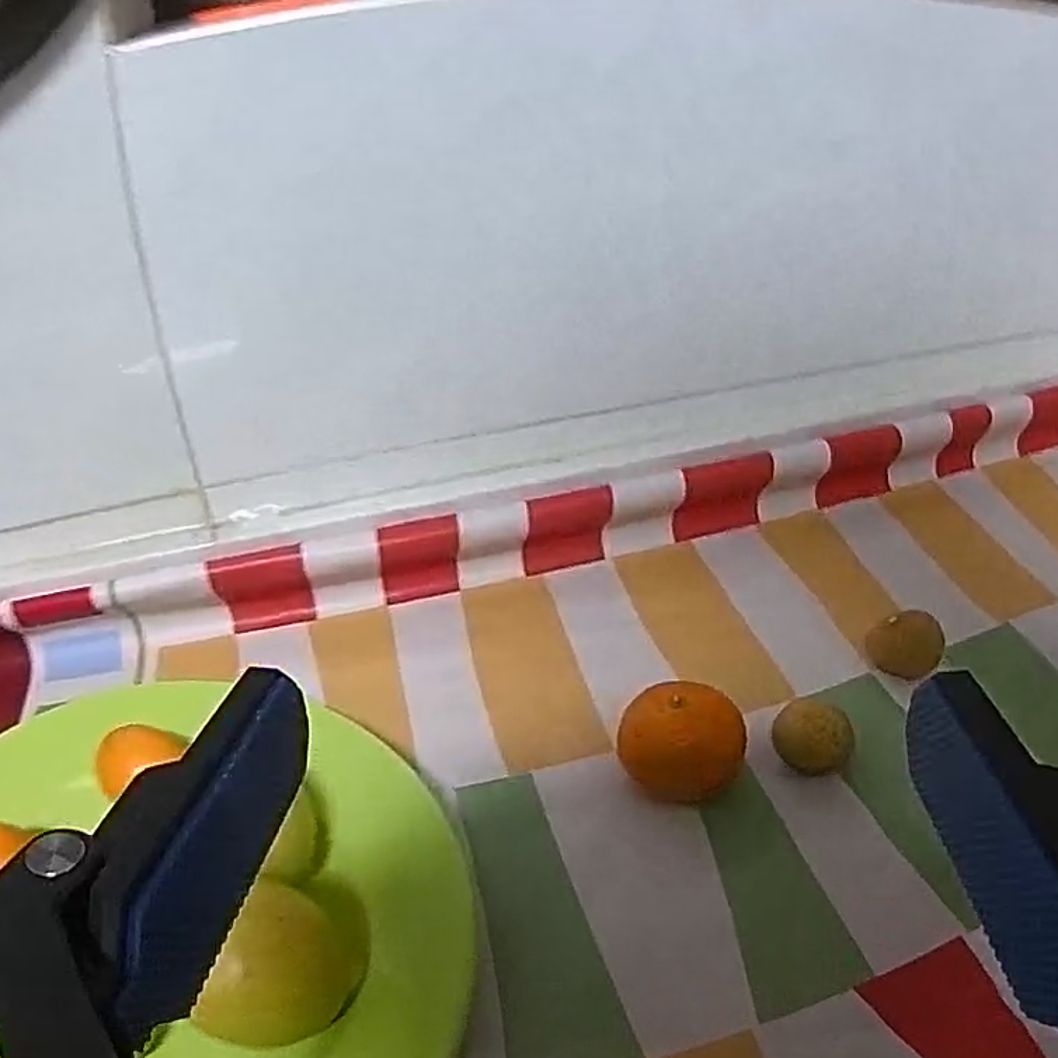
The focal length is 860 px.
> Cropping steadily from the right border, which object starts losing pixels first: the green fruit at (x=284, y=971) or the large orange at (x=682, y=737)?
the large orange
> Someone sees this photo reflected in a mirror. Which half, left or right, should they look at to find the green fruit at (x=284, y=971)?
right
> If they were exactly equal in size, which would fill more of the frame: the large orange at (x=682, y=737) or the green fruit at (x=284, y=971)?
the green fruit
